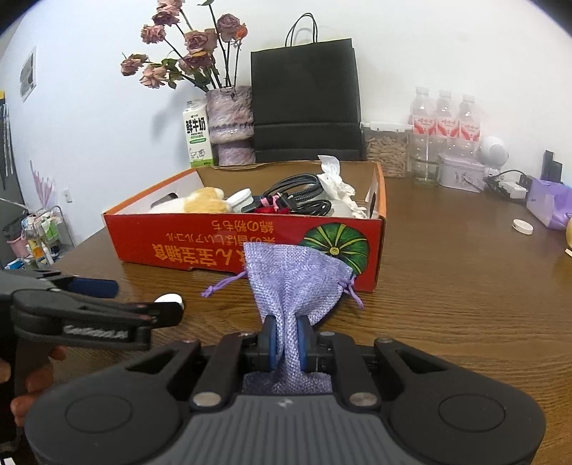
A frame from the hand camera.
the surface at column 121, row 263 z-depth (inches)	12.4
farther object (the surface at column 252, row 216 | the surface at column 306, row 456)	surface at column 252, row 216
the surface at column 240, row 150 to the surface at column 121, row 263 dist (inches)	17.6
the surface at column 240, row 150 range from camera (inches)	25.3
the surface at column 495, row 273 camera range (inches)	8.9
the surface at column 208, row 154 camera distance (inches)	27.1
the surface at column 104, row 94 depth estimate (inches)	30.1
